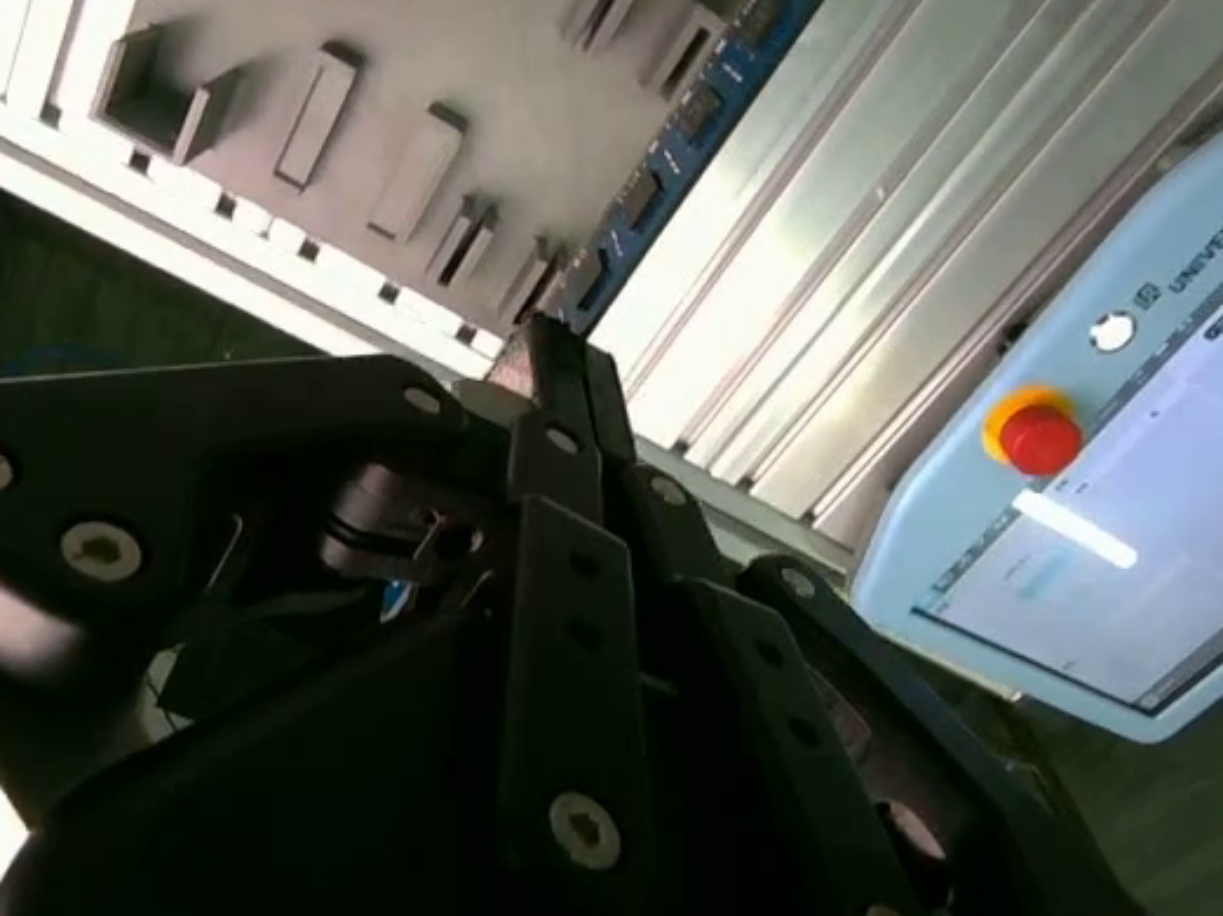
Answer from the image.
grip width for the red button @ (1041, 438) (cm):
2.8
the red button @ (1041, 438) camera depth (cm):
37.8
